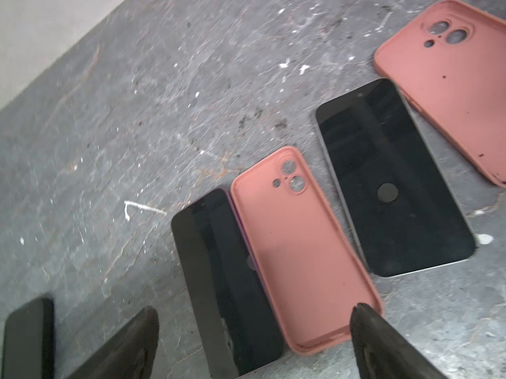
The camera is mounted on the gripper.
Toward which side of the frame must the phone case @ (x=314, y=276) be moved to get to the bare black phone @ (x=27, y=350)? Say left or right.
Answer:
Left
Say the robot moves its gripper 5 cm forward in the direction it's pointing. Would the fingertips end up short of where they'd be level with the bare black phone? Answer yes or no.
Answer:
Yes
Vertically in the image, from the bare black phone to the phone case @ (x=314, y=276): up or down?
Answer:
Up
